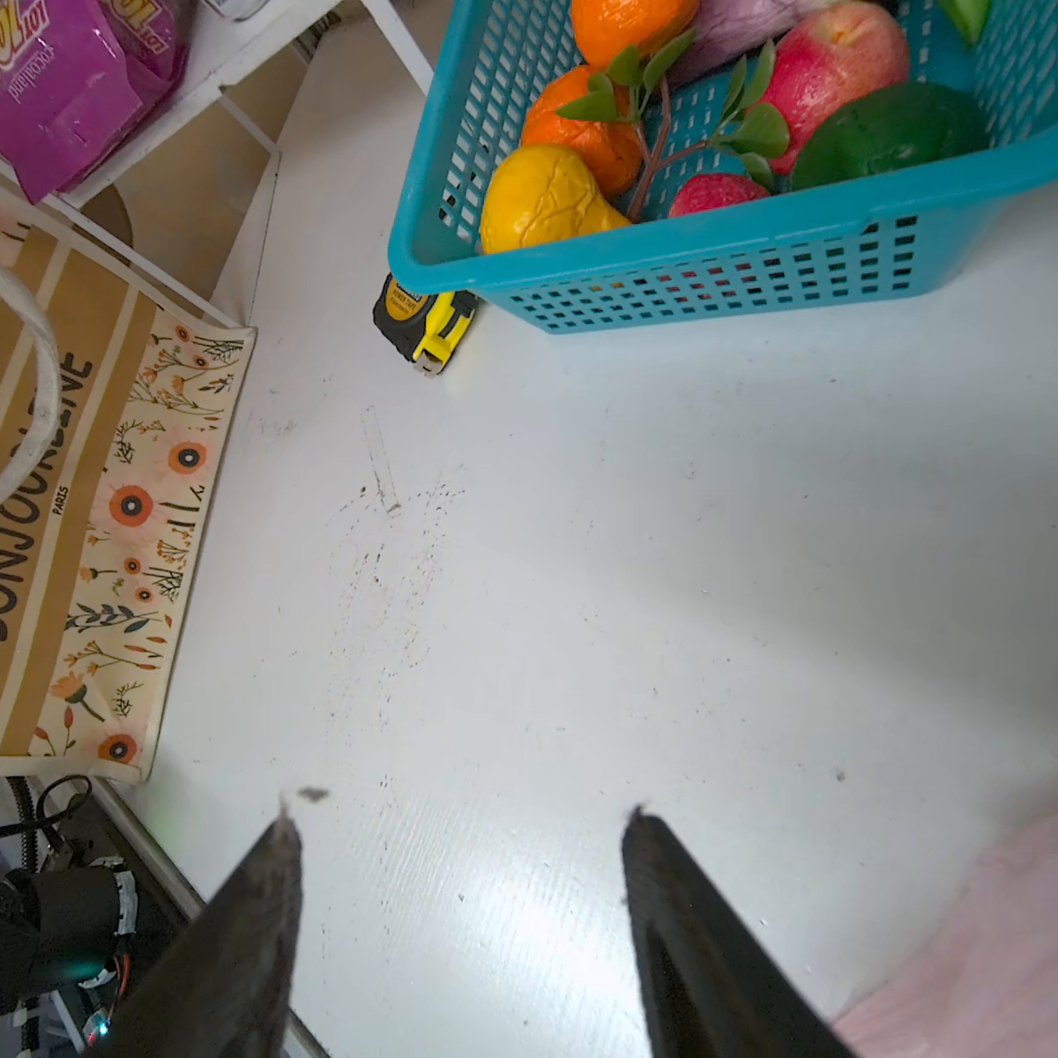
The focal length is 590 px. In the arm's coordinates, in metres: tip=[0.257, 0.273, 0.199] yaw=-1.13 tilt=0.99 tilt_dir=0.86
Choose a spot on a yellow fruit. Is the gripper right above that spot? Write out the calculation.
Yellow fruit: pixel (546, 204)
Where the gripper would land: (701, 808)
Offset right in the picture ~ -0.015 m
Offset up in the picture ~ 0.245 m
Picture right, in the arm's axes = (cos(yaw), sin(yaw)) = (cos(-1.13), sin(-1.13)) = (0.427, -0.904)
Picture up, in the arm's axes = (-sin(yaw), cos(yaw)) = (0.904, 0.427)
Move = offset right * picture right + offset up * picture up = -0.015 * (0.427, -0.904) + 0.245 * (0.904, 0.427) = (0.215, 0.118) m
New position = tip + move = (0.257, 0.273) + (0.215, 0.118) = (0.472, 0.391) m
Length of the move = sqrt(0.215**2 + 0.118**2) = 0.245 m
Lined up (within 0.02 m)? 0.245 >= 0.02, so no
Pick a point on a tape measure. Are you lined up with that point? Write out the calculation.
Tape measure: pixel (422, 321)
Where the gripper would land: (701, 808)
Offset right in the picture ~ -0.120 m
Offset up in the picture ~ 0.261 m
Picture right, in the arm's axes = (cos(yaw), sin(yaw)) = (cos(-1.13), sin(-1.13)) = (0.427, -0.904)
Picture up, in the arm's axes = (-sin(yaw), cos(yaw)) = (0.904, 0.427)
Move = offset right * picture right + offset up * picture up = -0.120 * (0.427, -0.904) + 0.261 * (0.904, 0.427) = (0.185, 0.220) m
New position = tip + move = (0.257, 0.273) + (0.185, 0.220) = (0.442, 0.493) m
Length of the move = sqrt(0.185**2 + 0.220**2) = 0.287 m
Lined up (within 0.02 m)? 0.287 >= 0.02, so no
